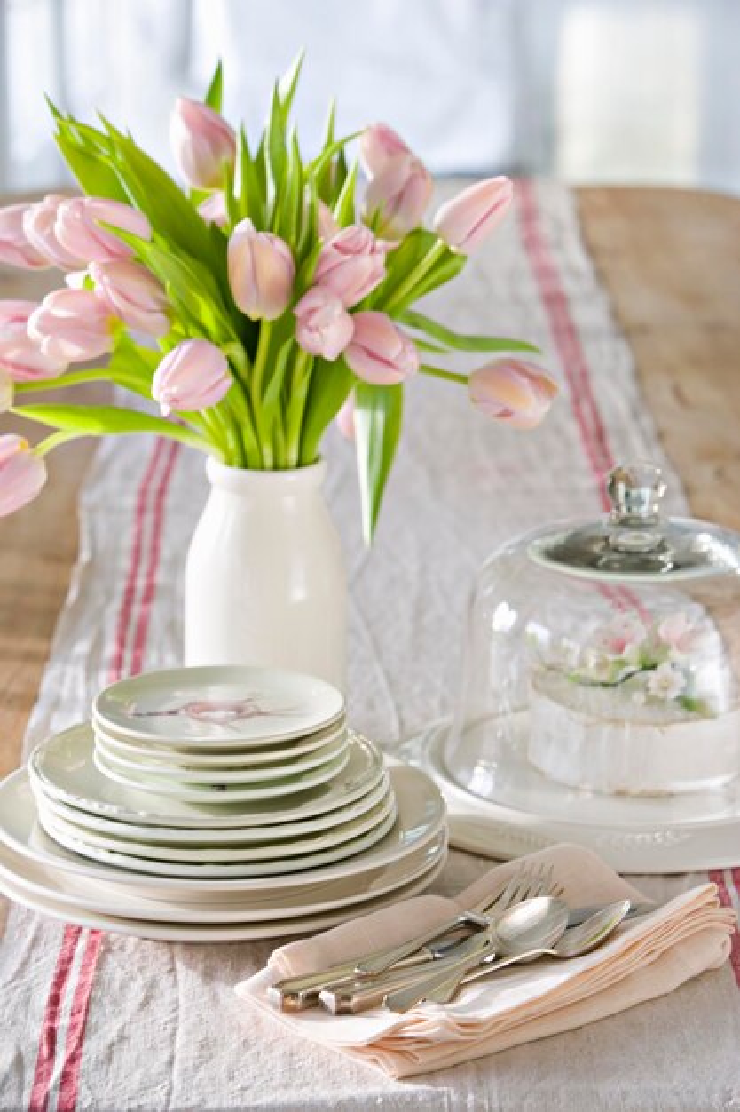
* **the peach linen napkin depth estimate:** 1.58 metres
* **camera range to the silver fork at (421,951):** 1.62 metres
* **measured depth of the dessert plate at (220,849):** 1.68 metres
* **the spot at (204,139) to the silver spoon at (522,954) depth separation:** 0.32 metres
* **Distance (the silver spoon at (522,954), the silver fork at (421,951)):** 0.06 metres
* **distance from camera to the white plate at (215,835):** 1.68 metres
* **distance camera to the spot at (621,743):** 1.86 metres
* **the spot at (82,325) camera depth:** 1.86 metres
